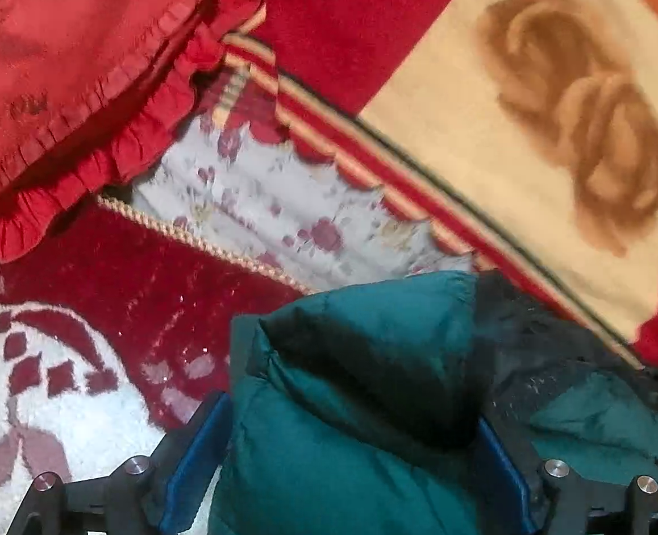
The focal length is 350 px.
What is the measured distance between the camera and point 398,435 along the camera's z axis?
0.106 meters

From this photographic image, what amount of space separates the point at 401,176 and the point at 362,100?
0.179 feet

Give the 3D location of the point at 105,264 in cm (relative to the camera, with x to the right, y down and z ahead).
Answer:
(-16.1, -0.7, 21.6)

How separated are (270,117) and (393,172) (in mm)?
90

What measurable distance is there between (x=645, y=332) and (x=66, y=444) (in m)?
0.410

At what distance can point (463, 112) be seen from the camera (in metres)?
0.199

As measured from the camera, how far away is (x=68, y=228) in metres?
0.216

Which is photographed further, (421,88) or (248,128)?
(248,128)

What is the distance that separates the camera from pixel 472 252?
0.216 m

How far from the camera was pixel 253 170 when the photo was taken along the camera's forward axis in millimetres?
232

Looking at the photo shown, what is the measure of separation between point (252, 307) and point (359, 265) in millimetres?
78

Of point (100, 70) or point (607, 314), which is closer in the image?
point (100, 70)

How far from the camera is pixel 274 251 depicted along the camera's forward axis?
0.813ft

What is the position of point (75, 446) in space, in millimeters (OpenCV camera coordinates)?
(-137, 89, 132)

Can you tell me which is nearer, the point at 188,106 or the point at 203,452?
the point at 203,452

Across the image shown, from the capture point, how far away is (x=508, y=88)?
0.633 ft

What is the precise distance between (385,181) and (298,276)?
90mm

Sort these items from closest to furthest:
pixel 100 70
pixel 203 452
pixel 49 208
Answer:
pixel 203 452, pixel 100 70, pixel 49 208

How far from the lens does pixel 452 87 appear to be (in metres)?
0.197

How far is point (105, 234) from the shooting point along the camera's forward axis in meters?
0.226

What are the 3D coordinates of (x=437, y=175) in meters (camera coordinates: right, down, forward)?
(0.067, -0.059, 0.208)

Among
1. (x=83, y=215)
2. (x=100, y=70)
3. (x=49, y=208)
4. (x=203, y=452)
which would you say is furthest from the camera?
(x=83, y=215)

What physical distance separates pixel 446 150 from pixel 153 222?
214mm
